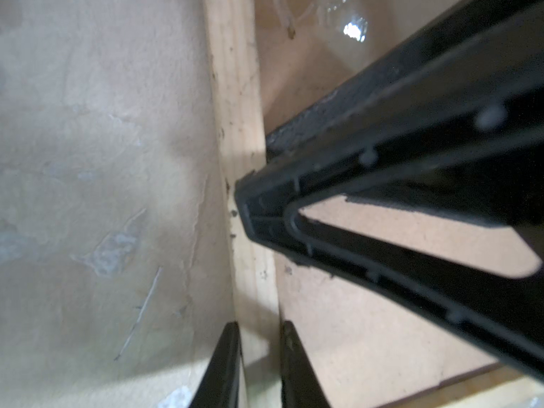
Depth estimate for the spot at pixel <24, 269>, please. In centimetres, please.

approximately 8.3 centimetres

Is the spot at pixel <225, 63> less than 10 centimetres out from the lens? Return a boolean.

true

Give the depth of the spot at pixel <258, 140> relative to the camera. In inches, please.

approximately 3.2 inches

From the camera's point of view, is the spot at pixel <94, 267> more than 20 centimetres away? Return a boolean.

false

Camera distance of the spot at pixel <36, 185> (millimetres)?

approximately 81 millimetres

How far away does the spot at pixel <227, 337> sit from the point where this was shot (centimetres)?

approximately 8.3 centimetres

